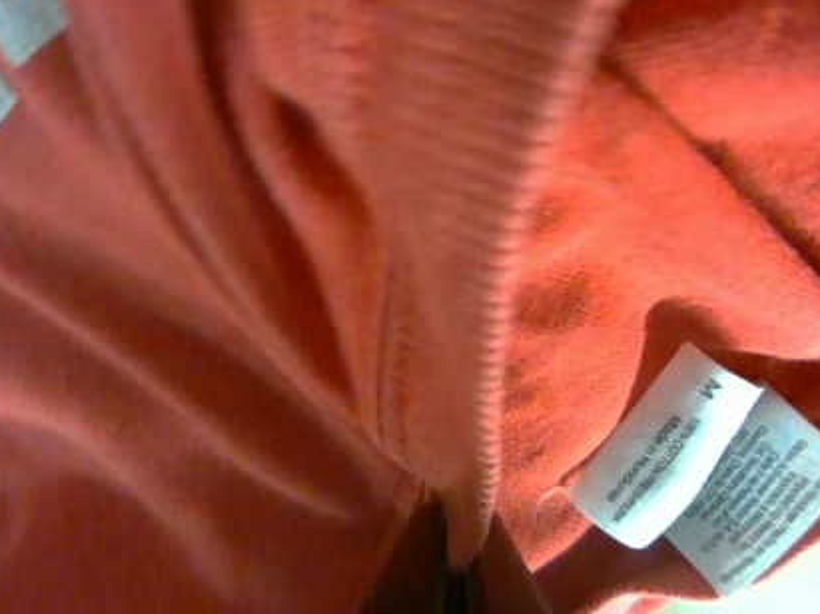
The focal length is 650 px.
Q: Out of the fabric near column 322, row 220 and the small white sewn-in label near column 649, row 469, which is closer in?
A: The fabric
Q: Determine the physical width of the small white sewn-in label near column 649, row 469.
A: 1.6cm
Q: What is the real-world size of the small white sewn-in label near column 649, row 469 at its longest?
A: 3.3cm
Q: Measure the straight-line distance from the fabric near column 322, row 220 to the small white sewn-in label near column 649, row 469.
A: 6.6cm
